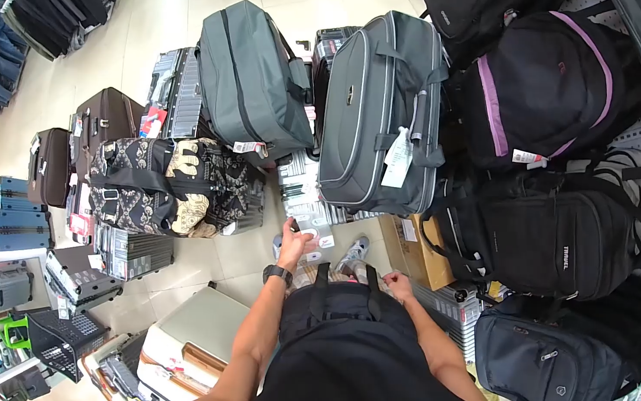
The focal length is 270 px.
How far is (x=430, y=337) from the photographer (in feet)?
1.56

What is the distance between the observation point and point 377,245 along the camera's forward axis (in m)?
1.53

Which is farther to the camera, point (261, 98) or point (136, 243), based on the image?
point (136, 243)

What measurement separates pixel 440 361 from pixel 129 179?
766 millimetres

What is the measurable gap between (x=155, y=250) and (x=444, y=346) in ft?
4.13

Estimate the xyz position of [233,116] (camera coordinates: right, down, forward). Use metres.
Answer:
(-0.205, -0.195, 0.575)

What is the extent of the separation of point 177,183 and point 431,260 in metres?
0.92

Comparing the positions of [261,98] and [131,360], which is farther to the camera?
[131,360]

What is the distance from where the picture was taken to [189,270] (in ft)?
4.58

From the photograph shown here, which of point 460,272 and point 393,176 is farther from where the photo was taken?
point 460,272

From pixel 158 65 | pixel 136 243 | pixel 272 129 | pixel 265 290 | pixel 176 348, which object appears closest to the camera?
pixel 265 290

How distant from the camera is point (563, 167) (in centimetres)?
46.2

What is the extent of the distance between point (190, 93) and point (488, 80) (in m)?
0.96

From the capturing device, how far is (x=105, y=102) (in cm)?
78.6

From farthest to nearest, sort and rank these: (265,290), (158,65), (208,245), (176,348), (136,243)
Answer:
(208,245) > (136,243) > (158,65) > (176,348) > (265,290)

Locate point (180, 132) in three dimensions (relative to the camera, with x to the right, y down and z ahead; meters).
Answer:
(-0.498, -0.238, 0.830)

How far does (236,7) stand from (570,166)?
1014 millimetres

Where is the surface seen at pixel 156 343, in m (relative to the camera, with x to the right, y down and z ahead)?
(-0.565, 0.495, 0.685)

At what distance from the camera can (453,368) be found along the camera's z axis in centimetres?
35.4

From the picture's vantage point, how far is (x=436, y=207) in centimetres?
90.8

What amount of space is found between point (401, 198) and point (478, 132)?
322 mm

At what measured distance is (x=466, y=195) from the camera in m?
0.74

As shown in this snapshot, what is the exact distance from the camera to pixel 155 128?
0.80 metres
